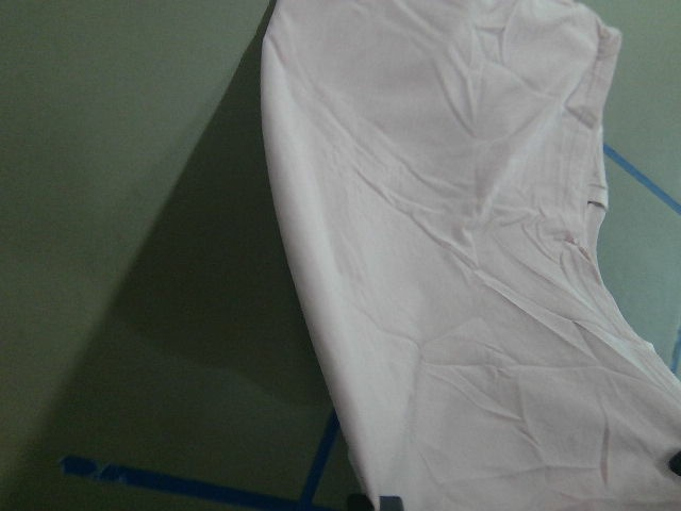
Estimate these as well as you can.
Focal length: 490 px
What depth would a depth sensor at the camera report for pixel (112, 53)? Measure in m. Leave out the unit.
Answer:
0.295
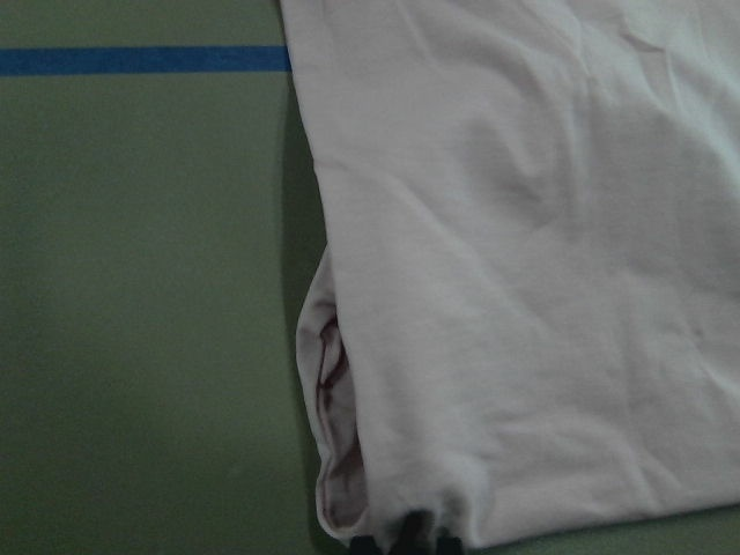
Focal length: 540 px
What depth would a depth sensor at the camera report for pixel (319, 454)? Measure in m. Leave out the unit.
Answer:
0.163
